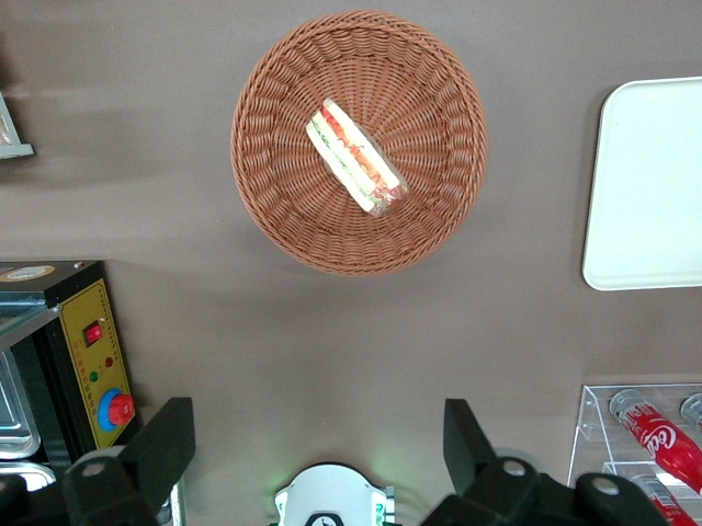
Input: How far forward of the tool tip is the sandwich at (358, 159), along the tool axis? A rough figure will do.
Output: 31 centimeters
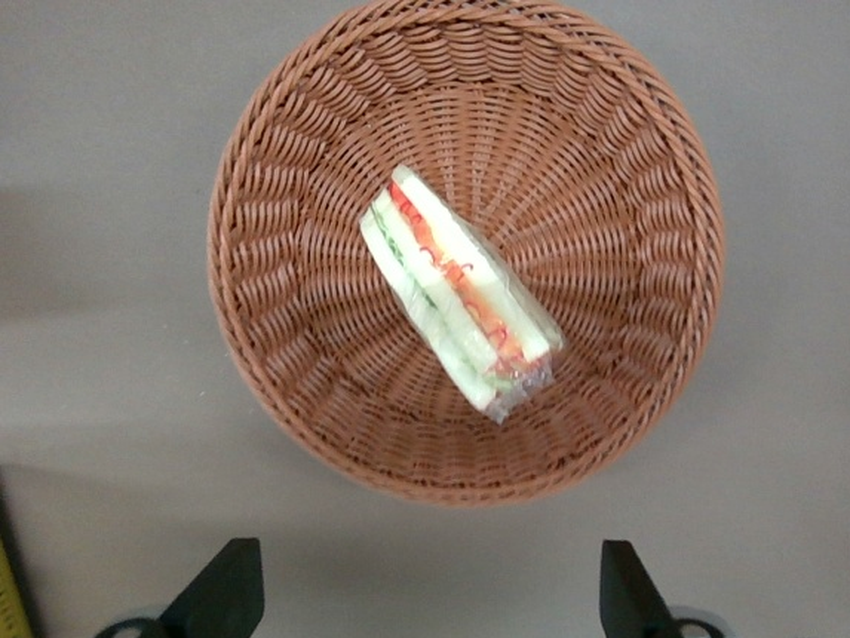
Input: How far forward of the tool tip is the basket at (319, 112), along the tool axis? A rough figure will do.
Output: 19 centimeters
